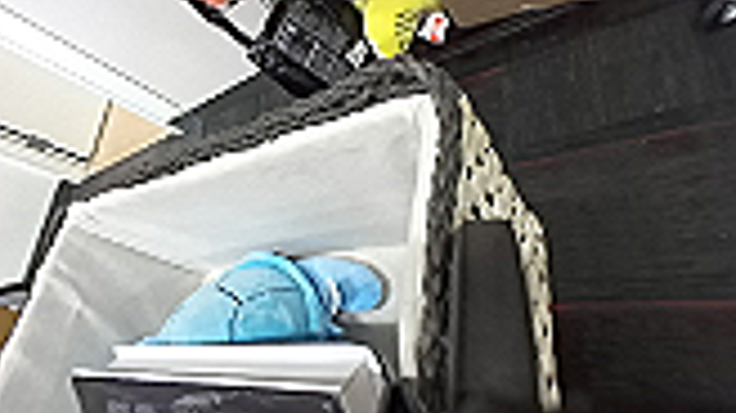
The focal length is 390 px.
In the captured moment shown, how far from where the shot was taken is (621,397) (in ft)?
2.24

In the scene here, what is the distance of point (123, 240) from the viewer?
37.0 centimetres

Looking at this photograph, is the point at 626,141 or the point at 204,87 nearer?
the point at 626,141

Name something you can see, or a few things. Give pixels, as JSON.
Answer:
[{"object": "dark handle strap", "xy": [491, 320]}, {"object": "basket", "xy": [298, 186]}]

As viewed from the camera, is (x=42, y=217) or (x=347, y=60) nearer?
(x=347, y=60)

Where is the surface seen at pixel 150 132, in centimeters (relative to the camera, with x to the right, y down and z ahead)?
(-131.6, -44.8, 234.5)

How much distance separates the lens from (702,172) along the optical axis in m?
0.72

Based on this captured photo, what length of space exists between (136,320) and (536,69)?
1.00m

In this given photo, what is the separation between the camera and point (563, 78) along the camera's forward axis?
3.090 feet

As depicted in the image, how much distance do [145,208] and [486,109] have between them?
2.983 ft

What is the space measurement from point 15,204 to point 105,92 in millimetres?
1501

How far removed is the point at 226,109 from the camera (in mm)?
1854

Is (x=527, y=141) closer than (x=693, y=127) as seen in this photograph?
No

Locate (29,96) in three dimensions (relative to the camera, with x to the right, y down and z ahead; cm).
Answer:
(-223.3, -72.5, 253.2)

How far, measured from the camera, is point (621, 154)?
0.81 m

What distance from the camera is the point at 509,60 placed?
3.438 ft

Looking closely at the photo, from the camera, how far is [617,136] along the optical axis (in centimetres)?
82.6
